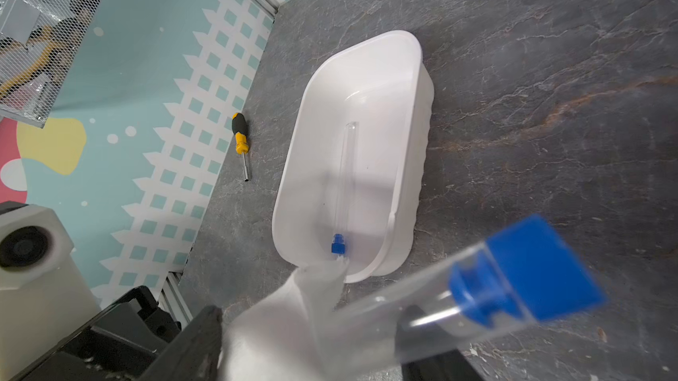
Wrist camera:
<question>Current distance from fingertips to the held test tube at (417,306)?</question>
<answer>4.1 cm</answer>
